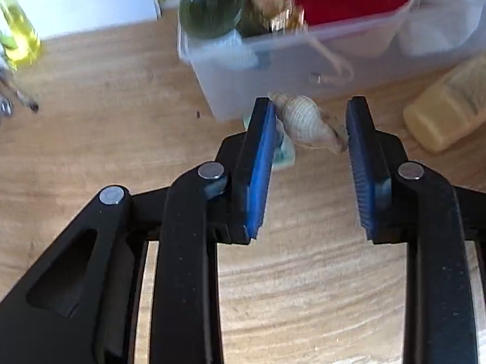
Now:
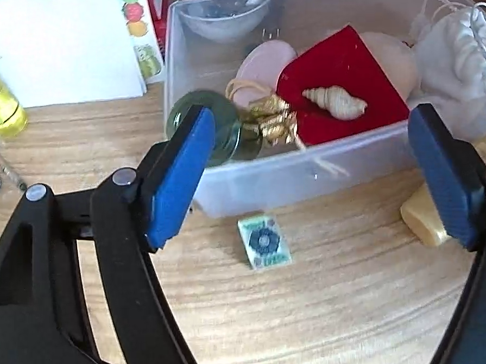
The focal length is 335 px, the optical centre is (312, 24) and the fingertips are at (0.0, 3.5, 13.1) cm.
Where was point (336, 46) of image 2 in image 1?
out of view
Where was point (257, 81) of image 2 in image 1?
out of view
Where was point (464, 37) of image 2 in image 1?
out of view
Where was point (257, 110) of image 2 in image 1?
[266, 10]
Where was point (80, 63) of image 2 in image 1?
out of view
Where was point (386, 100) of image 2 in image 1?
out of view
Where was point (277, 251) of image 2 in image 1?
[281, 150]
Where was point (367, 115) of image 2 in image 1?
[368, 3]
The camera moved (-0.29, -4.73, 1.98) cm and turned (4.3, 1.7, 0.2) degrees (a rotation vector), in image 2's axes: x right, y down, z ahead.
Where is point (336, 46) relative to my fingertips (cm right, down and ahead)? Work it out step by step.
Match in image 1: out of view, so can't triangulate
Depth by eye ≈ 21.7 cm
Right of the camera = (x - centre x) × depth / focal length = (336 - 312) × 21.7 / 335 = 1.6 cm
Down from the camera = (y - centre y) × depth / focal length = (46 - 24) × 21.7 / 335 = 1.4 cm
Offset = (right, down, depth) - fingertips = (1.6, 1.4, 21.7) - (0.0, 3.5, 13.1) = (1.6, -2.1, 8.6) cm
Between the fingers? no
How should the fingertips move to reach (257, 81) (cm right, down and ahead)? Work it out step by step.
Match in image 1: out of view, so can't triangulate
Depth by eye ≈ 23.1 cm
Right of the camera = (x - centre x) × depth / focal length = (257 - 312) × 23.1 / 335 = -3.8 cm
Down from the camera = (y - centre y) × depth / focal length = (81 - 24) × 23.1 / 335 = 3.9 cm
Offset = (right, down, depth) - fingertips = (-3.8, 3.9, 23.1) - (0.0, 3.5, 13.1) = (-3.8, 0.4, 10.0) cm
Between the fingers? no
